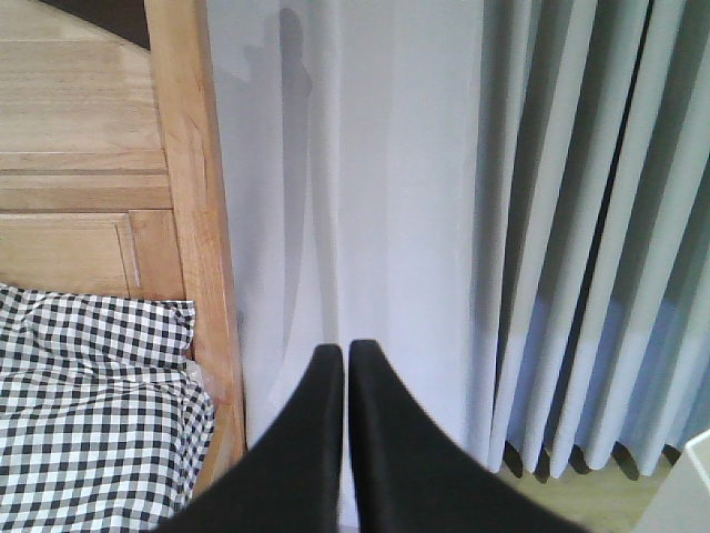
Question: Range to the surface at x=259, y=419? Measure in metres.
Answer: It's roughly 0.990 metres from the lens.

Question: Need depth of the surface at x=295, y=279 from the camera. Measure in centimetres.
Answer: I'd say 94.9 centimetres.

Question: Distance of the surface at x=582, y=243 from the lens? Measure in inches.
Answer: I'd say 40.2 inches.

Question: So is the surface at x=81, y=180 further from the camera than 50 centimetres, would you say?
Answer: yes

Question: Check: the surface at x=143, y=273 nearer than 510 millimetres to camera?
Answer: no

